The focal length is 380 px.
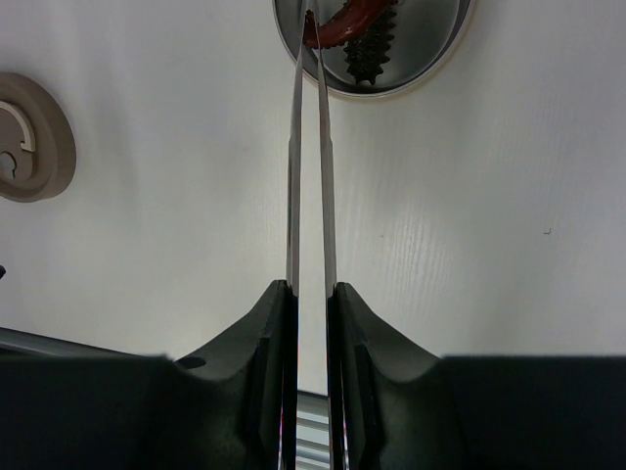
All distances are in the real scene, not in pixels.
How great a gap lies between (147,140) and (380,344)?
309 millimetres

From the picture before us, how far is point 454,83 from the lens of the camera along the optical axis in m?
0.25

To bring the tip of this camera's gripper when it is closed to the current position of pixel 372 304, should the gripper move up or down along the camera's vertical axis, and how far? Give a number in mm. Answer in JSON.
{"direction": "down", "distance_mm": 36}

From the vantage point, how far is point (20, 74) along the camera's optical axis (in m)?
0.33

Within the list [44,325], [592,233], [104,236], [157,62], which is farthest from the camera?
[44,325]

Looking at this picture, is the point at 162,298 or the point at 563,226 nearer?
the point at 563,226

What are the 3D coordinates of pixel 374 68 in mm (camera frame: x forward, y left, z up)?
(244, -37, 110)

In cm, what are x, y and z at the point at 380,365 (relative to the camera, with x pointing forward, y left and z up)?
(6.8, -1.1, -2.3)

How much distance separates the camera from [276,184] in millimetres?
311

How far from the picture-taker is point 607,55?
0.23 meters

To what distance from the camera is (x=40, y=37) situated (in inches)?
12.48

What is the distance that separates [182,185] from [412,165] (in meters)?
0.19

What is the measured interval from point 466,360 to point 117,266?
0.41 meters

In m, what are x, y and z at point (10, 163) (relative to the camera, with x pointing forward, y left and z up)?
(0.349, 0.282, 0.070)

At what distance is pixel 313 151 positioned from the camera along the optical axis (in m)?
0.29

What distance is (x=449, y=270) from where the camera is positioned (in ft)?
0.98

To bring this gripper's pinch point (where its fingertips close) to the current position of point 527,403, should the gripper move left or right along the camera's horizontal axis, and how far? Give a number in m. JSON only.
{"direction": "right", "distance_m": 0.019}

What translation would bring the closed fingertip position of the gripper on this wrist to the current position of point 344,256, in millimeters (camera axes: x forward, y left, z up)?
(168, -25, 5)

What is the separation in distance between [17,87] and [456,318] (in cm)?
41.7

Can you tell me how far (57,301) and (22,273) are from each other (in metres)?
0.05

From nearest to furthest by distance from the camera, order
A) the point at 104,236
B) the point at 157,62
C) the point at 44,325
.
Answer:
the point at 157,62 < the point at 104,236 < the point at 44,325

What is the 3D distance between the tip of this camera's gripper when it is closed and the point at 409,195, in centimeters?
16.4

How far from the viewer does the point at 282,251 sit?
0.33 meters

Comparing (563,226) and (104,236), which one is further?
(104,236)

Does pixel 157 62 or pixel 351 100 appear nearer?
pixel 351 100

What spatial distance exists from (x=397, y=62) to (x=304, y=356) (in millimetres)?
263

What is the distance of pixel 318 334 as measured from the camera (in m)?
0.35
